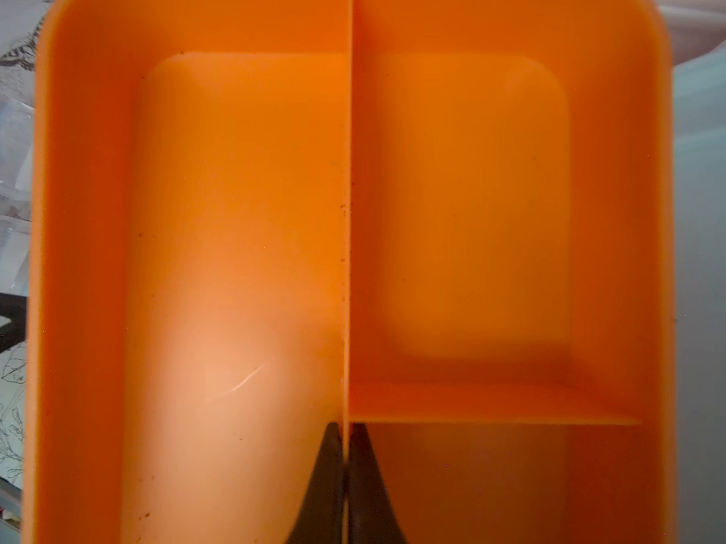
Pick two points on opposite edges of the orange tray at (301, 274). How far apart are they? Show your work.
Physical span ≈ 15.6 cm
Edges: (31, 272), (672, 272)
Span in pixels = 672 − 31 = 641 px
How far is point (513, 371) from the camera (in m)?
0.097
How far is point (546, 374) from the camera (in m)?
0.096
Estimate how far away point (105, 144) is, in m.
0.088
